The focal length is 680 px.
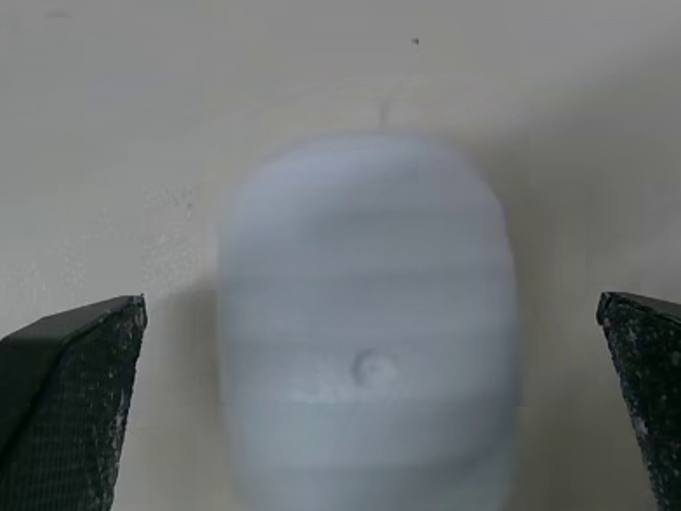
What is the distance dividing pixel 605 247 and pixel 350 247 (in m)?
0.041

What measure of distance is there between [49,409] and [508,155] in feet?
0.250

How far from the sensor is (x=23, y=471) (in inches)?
2.41

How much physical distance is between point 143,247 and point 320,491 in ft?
0.159

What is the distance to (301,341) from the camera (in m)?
0.093

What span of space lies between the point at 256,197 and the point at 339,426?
0.123ft

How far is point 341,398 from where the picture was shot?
3.57 inches

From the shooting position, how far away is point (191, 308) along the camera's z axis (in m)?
0.105

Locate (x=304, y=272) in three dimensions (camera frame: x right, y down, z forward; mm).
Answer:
(-5, 2, 96)

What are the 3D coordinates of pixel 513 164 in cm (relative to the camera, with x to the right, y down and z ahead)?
(2.7, -1.4, 10.8)

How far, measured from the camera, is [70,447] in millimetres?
71

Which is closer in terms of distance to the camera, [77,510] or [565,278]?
[77,510]

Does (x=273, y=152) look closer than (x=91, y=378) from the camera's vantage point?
No

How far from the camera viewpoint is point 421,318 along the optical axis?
95 millimetres

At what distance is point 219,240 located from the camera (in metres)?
0.106

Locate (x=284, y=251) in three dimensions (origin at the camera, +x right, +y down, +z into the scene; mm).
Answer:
(-8, -1, 98)

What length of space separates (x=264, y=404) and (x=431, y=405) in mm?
23

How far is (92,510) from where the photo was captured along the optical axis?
0.077 m

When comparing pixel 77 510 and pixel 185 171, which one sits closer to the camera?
pixel 77 510

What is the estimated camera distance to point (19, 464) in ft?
0.200

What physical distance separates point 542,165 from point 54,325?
7.6cm
